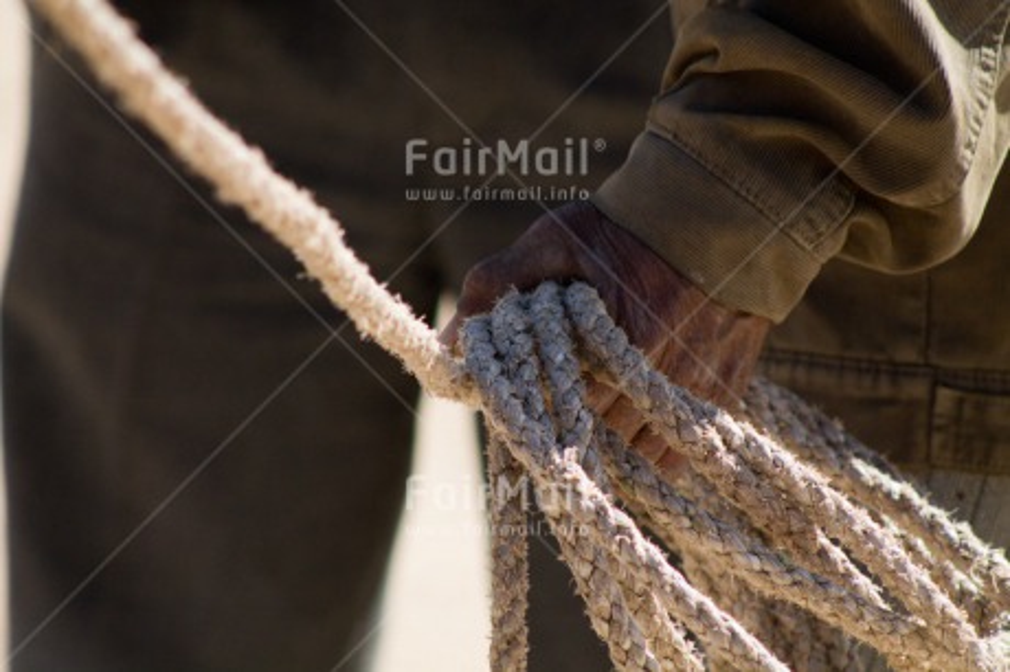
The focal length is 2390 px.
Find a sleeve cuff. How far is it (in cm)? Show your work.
Location: (719, 229)
Edge pixels: (611, 176), (815, 275)
Size in the image = sqrt((815 - 611)^2 + (275 - 176)^2) = 227 px
Real size: about 8.8 cm
Distance from the camera = focal length * real size / size in the image = 2390 * 8.8 / 227 = 92.7 cm
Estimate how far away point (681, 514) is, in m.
0.869
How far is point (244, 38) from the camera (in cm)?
122.2
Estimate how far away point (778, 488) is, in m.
0.896
